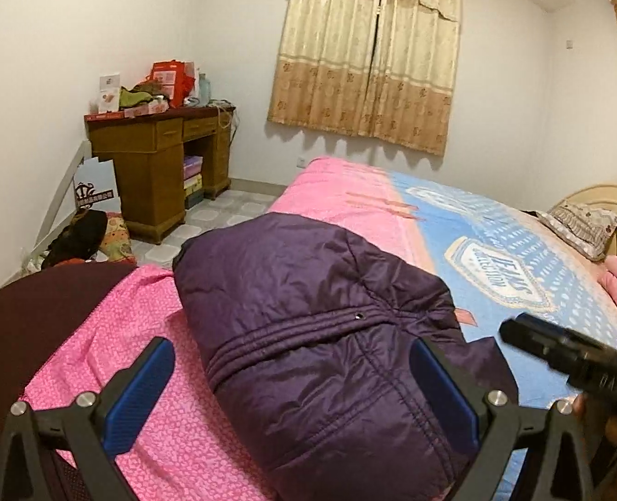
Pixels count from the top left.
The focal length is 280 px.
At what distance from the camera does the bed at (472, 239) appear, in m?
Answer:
0.790 meters from the camera.
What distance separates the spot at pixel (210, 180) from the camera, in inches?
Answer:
Around 80.8 inches.
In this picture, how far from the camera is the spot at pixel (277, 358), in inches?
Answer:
That's 7.0 inches.
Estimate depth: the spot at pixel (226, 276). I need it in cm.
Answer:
Its depth is about 21.0 centimeters.
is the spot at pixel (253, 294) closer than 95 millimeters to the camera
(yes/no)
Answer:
No
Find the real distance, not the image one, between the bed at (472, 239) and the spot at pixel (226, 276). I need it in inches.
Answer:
Just about 32.6 inches.
